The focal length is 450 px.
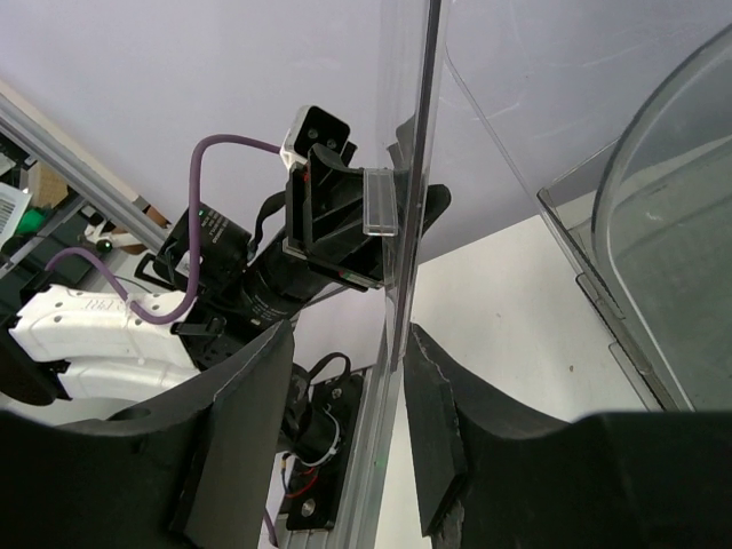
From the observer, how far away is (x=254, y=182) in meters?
0.677

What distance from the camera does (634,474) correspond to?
3.1 centimetres

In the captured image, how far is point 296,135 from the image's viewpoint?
1.084 feet

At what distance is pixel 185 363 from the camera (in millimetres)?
418

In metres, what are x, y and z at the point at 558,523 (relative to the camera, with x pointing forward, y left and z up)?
(0.040, -0.017, -0.022)

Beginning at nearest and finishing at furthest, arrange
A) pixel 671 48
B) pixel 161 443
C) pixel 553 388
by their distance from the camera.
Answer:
pixel 161 443 → pixel 553 388 → pixel 671 48

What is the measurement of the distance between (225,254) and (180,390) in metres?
0.270

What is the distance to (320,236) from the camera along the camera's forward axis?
0.908ft

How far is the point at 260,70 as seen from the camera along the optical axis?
0.556 m

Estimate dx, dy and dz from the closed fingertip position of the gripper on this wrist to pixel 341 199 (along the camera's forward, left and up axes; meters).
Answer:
(0.140, 0.010, 0.069)

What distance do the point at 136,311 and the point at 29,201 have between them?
2.349 metres

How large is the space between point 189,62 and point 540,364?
55.1 centimetres

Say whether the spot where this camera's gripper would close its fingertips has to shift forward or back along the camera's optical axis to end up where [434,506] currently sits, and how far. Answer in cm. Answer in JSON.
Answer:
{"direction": "back", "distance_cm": 6.5}

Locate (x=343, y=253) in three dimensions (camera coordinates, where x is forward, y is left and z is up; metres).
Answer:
(0.274, 0.014, 0.017)

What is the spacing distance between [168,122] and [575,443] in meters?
0.709

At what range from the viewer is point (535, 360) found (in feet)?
1.491

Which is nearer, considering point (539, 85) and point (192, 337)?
point (192, 337)

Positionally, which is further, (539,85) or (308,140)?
(539,85)

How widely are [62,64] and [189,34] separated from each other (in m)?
0.204

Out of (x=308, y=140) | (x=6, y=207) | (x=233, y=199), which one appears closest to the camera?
(x=308, y=140)

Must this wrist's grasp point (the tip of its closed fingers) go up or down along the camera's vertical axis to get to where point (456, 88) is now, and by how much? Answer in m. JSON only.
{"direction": "up", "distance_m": 0.246}

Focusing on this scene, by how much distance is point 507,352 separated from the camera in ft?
1.590

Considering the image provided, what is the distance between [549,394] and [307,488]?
300 mm

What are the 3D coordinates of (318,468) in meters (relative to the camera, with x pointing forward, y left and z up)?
(0.534, 0.057, -0.224)

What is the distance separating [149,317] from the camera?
0.394 meters

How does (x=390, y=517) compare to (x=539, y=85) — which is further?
(x=539, y=85)

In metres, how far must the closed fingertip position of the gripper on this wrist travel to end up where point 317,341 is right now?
0.616
